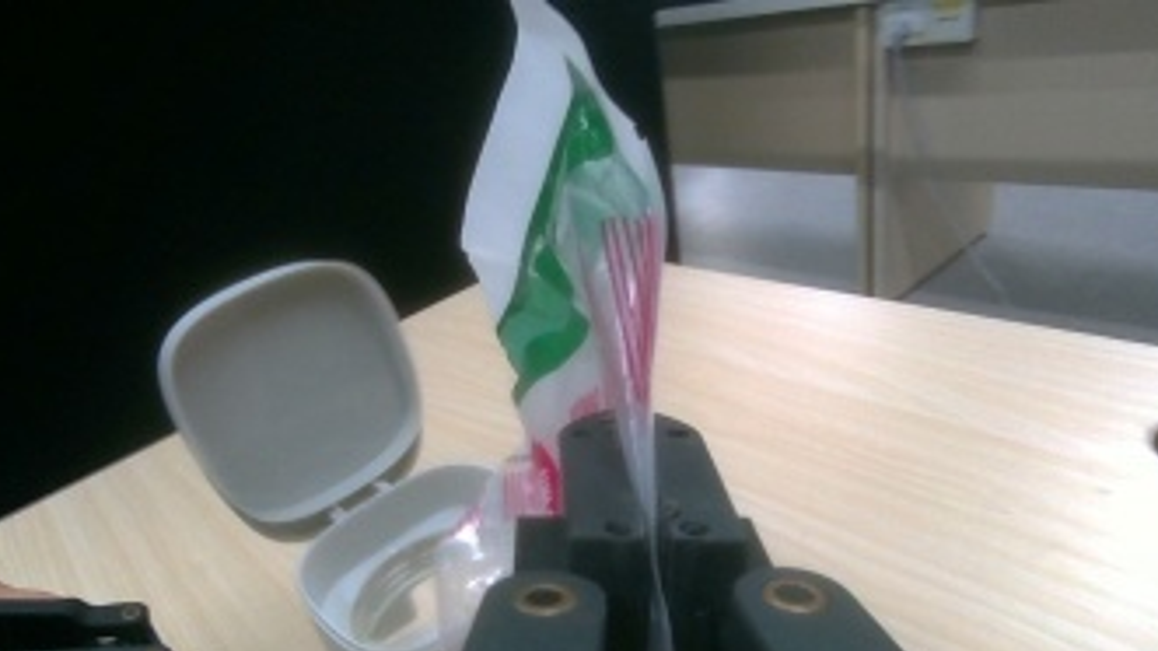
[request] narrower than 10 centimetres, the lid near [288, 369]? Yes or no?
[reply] Yes
